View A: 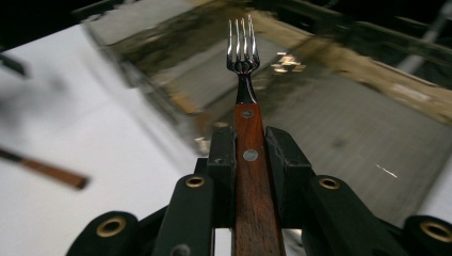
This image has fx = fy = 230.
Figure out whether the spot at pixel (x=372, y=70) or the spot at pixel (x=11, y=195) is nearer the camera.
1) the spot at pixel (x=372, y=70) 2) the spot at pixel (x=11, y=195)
2
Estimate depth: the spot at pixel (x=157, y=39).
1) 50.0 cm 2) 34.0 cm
2
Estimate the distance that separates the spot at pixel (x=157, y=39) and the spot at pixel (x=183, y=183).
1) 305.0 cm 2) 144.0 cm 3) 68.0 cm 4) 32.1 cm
4
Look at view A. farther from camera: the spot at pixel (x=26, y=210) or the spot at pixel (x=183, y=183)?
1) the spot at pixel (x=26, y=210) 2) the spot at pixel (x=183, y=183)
1
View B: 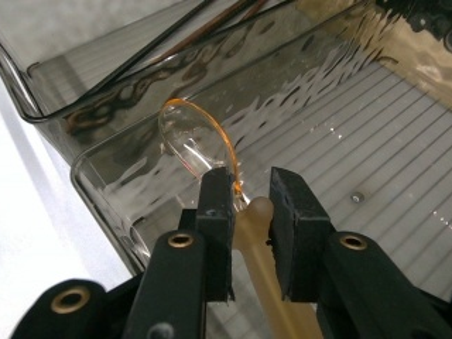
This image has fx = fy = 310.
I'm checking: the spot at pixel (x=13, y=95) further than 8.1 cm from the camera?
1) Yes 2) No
1
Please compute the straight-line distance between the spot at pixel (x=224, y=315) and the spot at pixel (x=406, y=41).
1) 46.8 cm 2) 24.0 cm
2
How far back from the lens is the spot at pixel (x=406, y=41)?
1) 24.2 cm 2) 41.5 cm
1
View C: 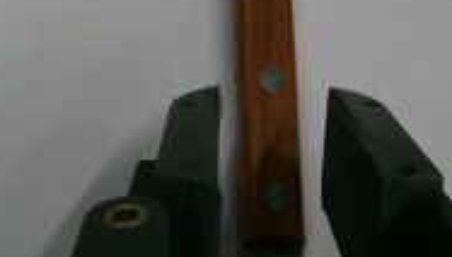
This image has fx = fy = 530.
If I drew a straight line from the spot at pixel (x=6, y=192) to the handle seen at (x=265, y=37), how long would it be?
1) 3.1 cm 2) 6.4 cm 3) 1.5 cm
2
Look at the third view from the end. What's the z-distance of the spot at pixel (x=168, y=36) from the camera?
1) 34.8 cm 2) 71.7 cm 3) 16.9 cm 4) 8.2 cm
1
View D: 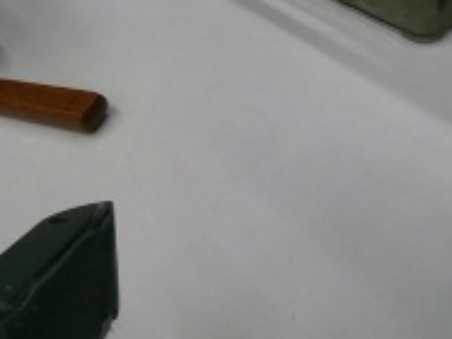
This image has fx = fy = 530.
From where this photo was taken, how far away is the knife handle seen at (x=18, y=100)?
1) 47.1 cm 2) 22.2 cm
2
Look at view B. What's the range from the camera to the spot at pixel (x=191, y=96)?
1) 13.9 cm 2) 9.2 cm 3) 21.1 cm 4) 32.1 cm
1
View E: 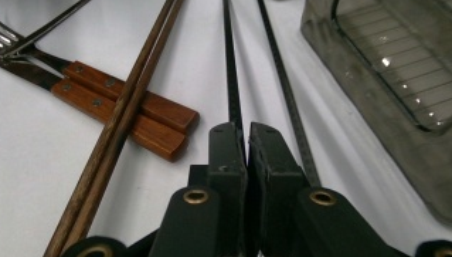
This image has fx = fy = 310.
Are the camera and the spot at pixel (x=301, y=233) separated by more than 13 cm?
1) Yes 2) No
2
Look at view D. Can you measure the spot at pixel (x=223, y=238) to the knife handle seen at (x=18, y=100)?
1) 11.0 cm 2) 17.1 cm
1
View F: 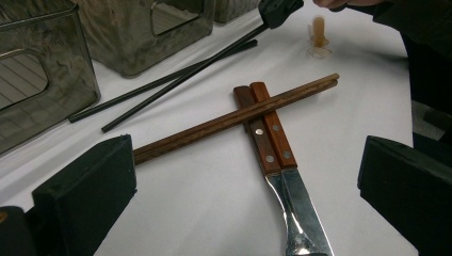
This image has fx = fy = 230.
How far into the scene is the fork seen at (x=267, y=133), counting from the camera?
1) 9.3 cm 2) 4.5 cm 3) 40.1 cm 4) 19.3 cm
4
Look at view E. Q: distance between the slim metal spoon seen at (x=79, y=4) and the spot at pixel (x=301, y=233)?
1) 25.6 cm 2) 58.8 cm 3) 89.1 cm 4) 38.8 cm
1
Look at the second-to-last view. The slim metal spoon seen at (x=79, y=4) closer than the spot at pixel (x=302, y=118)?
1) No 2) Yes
1
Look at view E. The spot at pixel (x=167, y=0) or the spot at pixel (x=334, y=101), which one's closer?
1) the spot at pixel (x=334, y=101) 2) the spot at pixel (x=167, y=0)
1
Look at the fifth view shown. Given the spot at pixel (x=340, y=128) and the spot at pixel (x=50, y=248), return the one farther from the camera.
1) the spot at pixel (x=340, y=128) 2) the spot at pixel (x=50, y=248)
1
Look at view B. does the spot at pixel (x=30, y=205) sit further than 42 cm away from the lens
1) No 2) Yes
1
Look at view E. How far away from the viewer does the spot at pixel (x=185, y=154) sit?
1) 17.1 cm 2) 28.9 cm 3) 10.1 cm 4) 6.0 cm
1
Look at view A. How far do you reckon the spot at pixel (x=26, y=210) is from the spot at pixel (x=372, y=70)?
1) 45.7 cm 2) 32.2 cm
1
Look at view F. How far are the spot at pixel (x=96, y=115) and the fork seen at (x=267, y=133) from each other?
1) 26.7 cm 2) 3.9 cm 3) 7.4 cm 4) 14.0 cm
4
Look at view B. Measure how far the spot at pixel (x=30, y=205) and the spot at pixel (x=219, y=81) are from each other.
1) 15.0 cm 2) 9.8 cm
1
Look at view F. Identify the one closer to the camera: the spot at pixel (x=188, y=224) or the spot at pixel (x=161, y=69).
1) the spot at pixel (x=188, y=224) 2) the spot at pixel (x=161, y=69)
1
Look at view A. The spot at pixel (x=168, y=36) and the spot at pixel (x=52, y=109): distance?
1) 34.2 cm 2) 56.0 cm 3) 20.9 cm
3
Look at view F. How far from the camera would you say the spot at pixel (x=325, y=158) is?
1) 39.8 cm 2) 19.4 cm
2
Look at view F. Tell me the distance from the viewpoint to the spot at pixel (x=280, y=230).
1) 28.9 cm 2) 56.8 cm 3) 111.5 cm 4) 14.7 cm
4
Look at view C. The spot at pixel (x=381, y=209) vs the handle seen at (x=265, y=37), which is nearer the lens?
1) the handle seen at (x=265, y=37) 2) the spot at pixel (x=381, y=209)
2
